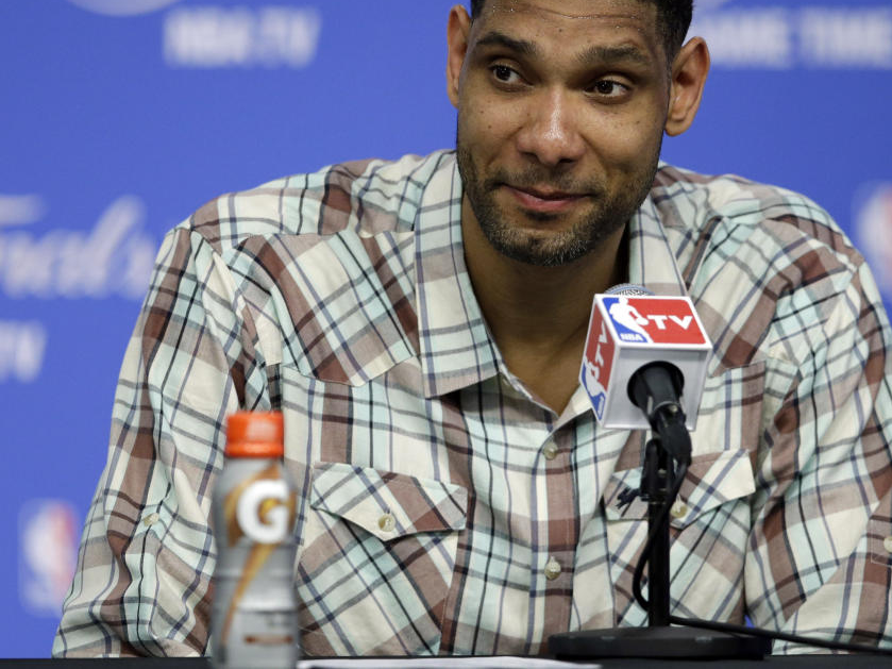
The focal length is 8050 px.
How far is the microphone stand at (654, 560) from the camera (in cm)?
485.5
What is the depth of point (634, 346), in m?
4.847
